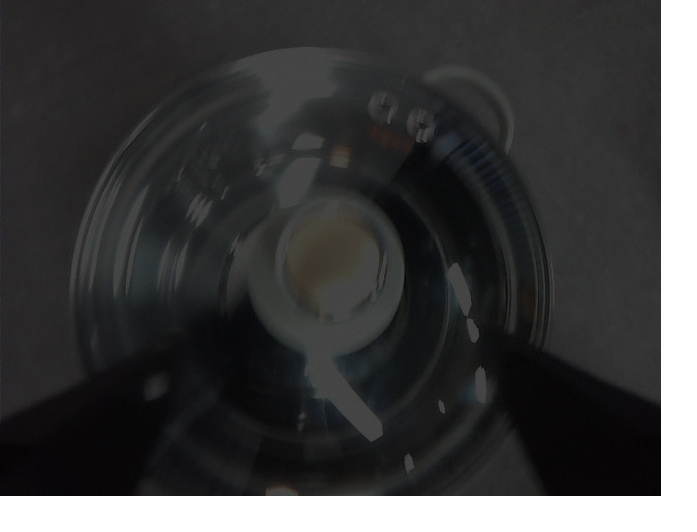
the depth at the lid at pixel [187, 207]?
28.4 cm.
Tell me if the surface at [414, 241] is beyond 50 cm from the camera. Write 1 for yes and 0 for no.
0
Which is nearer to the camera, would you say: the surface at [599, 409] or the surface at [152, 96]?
The surface at [599, 409].
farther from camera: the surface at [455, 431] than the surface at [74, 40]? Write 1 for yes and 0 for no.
0
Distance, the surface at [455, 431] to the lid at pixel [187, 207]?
19.7 cm.
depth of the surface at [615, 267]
40.6 cm.
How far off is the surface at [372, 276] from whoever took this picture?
19.3 cm.
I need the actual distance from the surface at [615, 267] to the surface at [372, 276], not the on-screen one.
30.9 cm.
